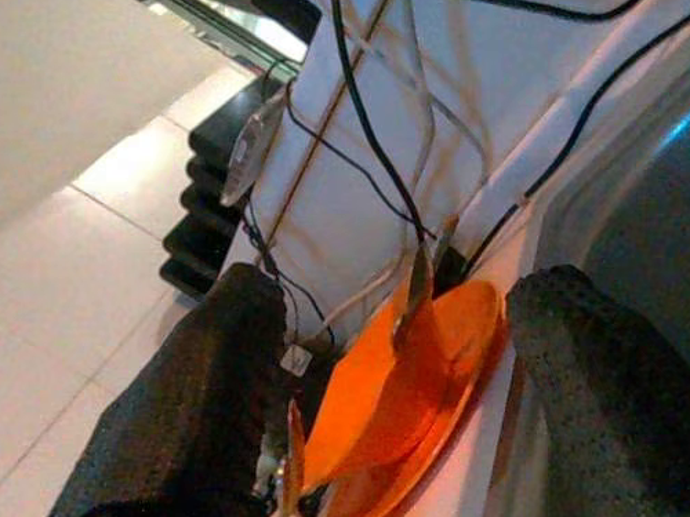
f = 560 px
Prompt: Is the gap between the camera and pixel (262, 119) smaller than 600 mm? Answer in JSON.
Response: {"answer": true}

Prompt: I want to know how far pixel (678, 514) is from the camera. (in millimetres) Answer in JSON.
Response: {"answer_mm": 57}

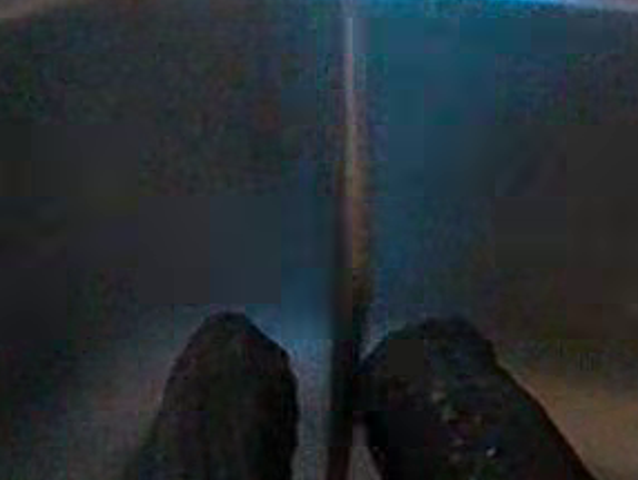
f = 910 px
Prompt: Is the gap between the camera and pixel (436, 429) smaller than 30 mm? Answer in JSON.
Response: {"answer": false}

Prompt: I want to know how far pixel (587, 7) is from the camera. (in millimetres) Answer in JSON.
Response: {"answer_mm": 288}

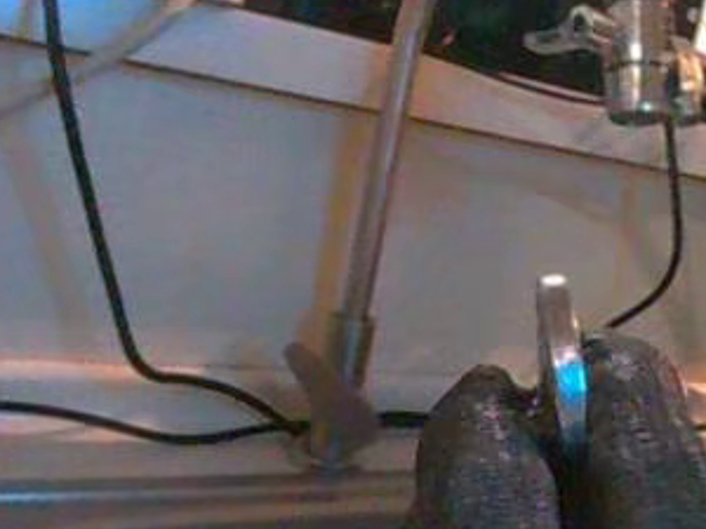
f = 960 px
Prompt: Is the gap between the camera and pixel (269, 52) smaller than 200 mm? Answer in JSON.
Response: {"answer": false}

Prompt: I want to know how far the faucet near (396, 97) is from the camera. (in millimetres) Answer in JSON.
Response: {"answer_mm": 498}

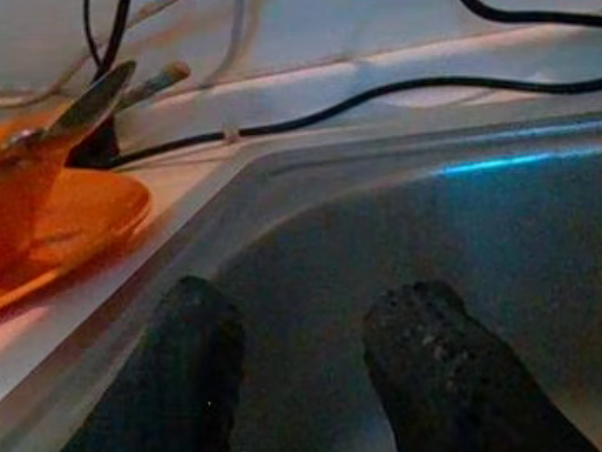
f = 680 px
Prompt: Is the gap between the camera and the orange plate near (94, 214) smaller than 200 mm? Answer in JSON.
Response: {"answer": false}

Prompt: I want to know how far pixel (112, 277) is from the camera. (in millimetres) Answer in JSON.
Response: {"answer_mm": 304}

